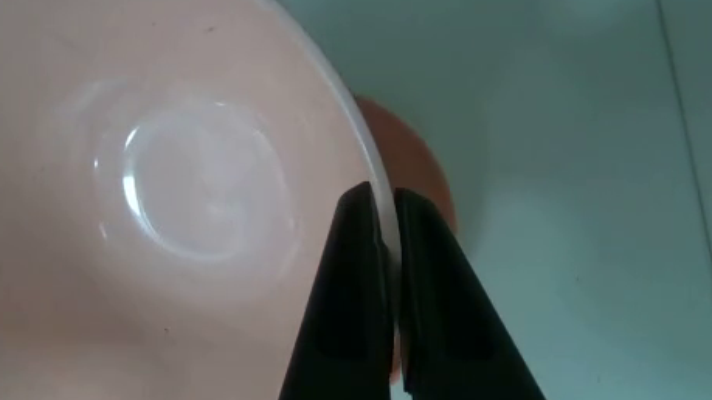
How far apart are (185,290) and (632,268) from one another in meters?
0.176

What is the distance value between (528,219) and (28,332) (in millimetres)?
200

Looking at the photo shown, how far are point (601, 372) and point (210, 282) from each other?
146 mm

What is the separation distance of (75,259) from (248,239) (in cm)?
6.5

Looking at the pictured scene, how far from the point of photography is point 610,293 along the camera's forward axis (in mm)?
198

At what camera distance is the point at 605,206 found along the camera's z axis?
0.223 metres

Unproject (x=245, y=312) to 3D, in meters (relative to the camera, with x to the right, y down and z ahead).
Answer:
(-0.040, 0.041, 0.182)

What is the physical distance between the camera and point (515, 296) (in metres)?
0.203

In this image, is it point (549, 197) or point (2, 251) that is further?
point (549, 197)

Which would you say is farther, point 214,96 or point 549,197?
point 549,197

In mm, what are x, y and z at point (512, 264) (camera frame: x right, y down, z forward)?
(66, 27, 212)

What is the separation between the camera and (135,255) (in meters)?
0.187

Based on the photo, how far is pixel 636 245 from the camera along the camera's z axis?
8.29 inches

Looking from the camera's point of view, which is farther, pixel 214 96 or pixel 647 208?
pixel 647 208

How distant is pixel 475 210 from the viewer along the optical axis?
0.231 metres

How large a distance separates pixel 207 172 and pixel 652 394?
0.174 metres

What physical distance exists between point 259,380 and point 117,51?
11.6 cm

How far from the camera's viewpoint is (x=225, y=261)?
0.184 meters

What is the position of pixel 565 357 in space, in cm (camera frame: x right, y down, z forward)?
(7.7, 5.8, 18.6)

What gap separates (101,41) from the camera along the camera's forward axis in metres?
0.155

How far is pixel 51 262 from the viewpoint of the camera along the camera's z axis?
0.589ft
